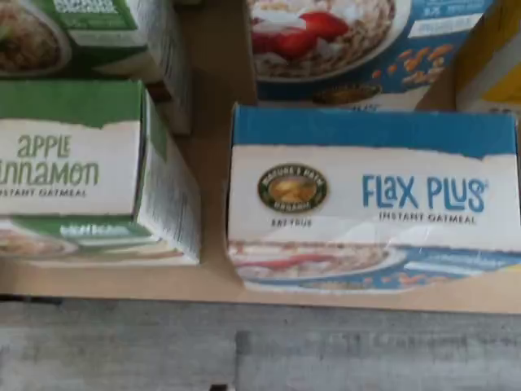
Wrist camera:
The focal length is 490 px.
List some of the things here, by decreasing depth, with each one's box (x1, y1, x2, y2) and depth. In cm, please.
- blue oatmeal box: [248, 0, 493, 111], 29.1 cm
- green oatmeal box: [0, 0, 191, 134], 27.0 cm
- green oatmeal box: [0, 80, 200, 266], 20.9 cm
- blue oatmeal box: [227, 106, 521, 292], 20.3 cm

